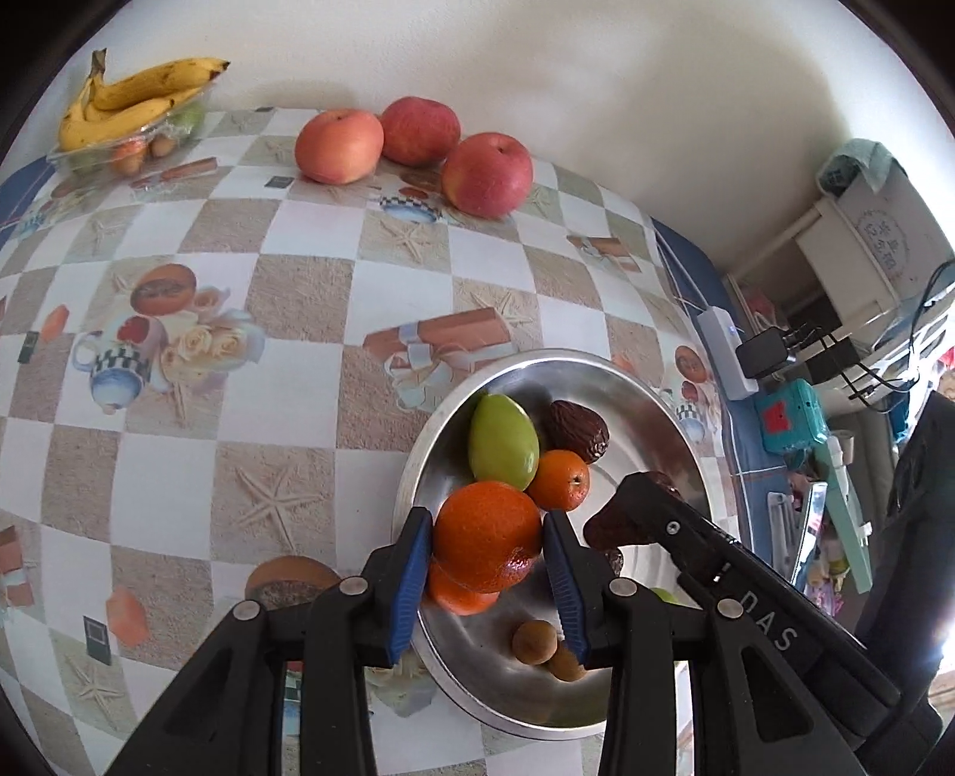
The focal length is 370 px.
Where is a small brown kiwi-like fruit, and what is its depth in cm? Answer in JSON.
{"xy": [535, 640], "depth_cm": 16.5}
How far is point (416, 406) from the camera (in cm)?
20.2
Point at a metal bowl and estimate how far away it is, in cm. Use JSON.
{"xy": [465, 653], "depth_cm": 15.7}
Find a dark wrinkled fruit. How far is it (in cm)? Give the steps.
Position in the image: (575, 427)
Endpoints: (547, 414), (607, 445)
Size in the image = √((607 − 547)² + (445 − 414)²) = 68 px
Physical size ≈ 4.1 cm
Distance from the camera = focal length × physical size ÷ size in the image = 370 × 4.1 ÷ 68 = 22.3 cm
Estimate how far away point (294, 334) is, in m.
0.184
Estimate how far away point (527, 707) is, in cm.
14.7
